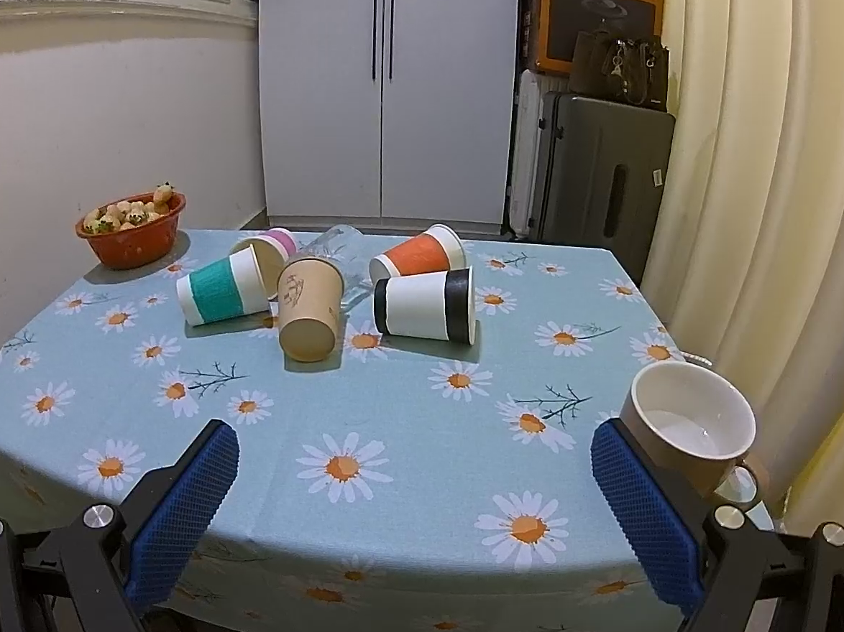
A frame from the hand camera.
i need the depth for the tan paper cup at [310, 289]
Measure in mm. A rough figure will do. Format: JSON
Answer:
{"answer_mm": 398}
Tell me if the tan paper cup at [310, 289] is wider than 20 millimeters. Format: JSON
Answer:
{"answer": true}
